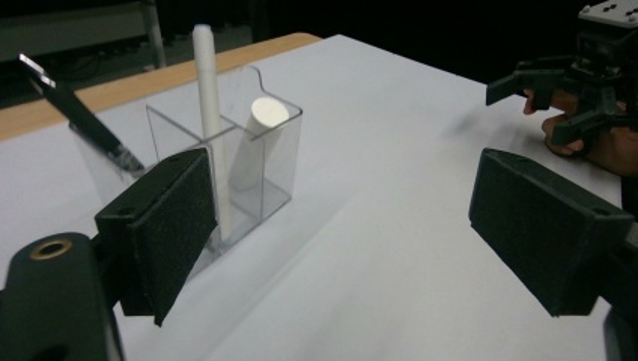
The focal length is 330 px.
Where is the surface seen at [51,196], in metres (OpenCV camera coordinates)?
(-0.213, 0.013, 0.259)

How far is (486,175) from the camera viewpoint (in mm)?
94

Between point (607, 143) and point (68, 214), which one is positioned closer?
point (68, 214)

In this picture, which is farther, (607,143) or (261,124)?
(607,143)

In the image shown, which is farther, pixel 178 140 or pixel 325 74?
pixel 325 74

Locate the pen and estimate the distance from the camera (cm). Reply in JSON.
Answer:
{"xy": [80, 113], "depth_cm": 16.0}

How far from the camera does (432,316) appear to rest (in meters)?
0.218

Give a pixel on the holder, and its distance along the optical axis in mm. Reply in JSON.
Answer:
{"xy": [226, 164], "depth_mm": 191}

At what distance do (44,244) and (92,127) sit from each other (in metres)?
0.124

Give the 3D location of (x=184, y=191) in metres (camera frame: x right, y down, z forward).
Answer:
(-0.034, 0.003, 0.083)

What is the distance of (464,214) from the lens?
0.301 meters

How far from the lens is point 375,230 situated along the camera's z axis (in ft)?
0.894

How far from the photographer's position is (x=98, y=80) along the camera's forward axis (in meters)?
1.710

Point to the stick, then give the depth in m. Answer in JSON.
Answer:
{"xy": [209, 106], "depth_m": 0.215}

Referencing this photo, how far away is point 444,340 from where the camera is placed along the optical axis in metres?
0.206

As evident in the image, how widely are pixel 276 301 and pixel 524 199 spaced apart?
17.1cm

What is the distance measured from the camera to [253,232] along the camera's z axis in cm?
25.7

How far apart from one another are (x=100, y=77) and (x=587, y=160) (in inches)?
81.61

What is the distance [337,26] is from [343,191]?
85.5 centimetres

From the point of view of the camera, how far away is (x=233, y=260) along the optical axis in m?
0.234
